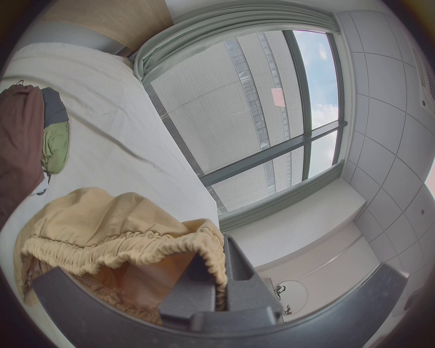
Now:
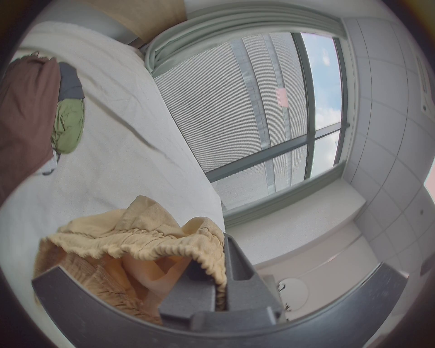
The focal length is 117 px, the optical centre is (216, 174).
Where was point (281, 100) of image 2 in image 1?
[278, 100]
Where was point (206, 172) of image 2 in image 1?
[204, 176]
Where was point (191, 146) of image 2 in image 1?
[185, 150]
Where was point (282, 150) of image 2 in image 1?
[281, 150]
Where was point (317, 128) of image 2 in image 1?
[314, 127]
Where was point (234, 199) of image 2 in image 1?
[231, 202]
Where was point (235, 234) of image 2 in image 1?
[233, 236]
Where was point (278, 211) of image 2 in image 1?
[277, 213]
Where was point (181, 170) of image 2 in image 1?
[171, 178]
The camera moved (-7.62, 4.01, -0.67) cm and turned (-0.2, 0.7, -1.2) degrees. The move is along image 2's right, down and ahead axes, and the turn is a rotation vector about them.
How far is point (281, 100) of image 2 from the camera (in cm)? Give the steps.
Match in image 1: (278, 100)
Lens distortion: too large to triangulate
Depth ~ 111.3 cm
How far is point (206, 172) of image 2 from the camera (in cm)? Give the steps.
Match in image 1: (204, 176)
Lens distortion: small
Without the rotation = (204, 176) rotated by (0.2, -0.7, 1.2) degrees = (203, 175)
Disparity in x = 203 - 206 = -3 px, too small to triangulate
Depth ~ 158.7 cm
